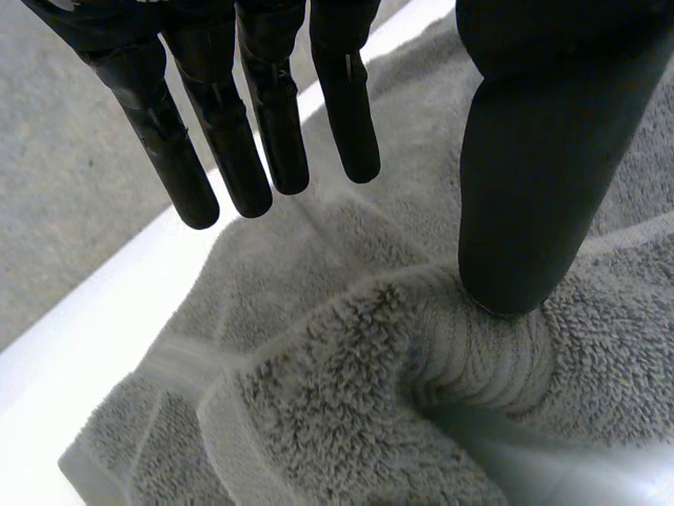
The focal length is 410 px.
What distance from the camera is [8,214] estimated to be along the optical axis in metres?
0.471

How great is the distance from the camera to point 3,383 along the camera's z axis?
450mm

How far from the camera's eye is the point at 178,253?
1.508 feet

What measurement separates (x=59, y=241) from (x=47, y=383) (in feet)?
0.599

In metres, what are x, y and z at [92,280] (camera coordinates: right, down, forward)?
(-0.311, 0.031, 0.519)

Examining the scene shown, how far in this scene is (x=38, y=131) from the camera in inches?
18.29

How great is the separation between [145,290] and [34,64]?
276mm

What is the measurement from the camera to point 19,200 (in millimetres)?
473

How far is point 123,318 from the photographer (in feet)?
1.393

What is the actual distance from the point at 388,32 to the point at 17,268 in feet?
1.921

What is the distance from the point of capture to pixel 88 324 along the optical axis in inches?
17.72

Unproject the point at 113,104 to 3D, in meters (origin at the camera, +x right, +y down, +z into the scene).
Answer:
(-0.272, -0.184, 0.496)

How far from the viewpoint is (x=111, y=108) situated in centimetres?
49.6

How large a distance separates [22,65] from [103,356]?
32.6 cm

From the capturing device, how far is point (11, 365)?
0.470 metres

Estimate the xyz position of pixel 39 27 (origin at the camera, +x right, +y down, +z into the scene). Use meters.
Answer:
(-0.320, -0.245, 0.440)

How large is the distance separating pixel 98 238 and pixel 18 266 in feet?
0.297

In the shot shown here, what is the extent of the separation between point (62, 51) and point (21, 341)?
1.128 ft
